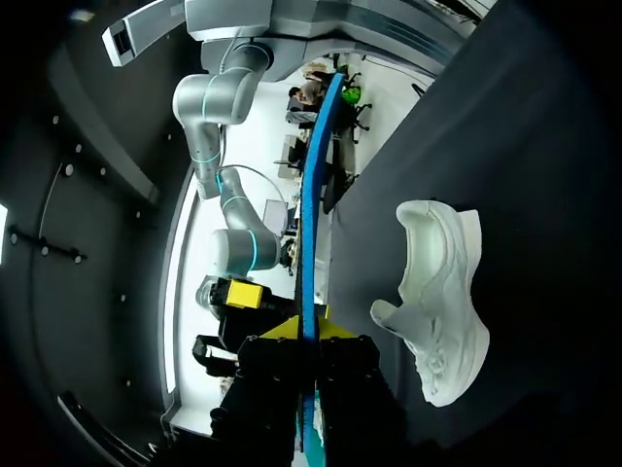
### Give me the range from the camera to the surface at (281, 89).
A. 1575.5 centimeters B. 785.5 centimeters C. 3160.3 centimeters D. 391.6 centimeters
D

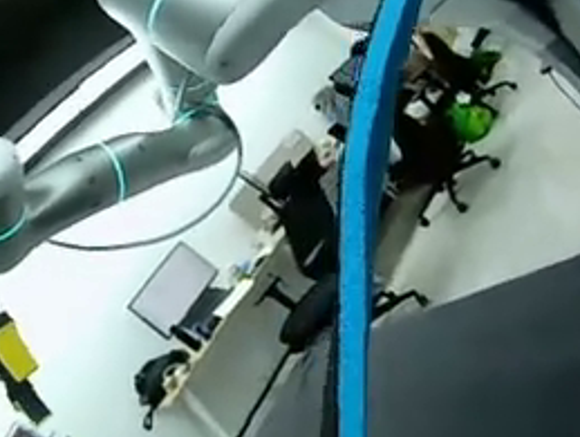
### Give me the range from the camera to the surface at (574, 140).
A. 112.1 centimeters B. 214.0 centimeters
B

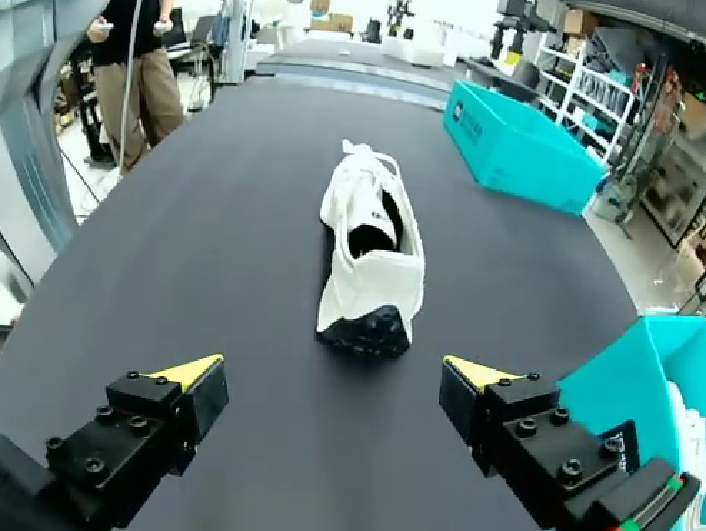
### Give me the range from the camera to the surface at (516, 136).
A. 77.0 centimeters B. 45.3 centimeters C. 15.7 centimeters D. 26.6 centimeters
B

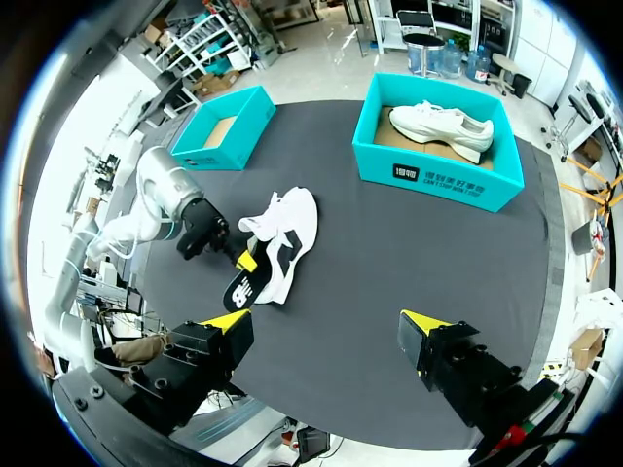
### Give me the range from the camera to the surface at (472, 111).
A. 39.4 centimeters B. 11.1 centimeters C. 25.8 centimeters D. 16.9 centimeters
A

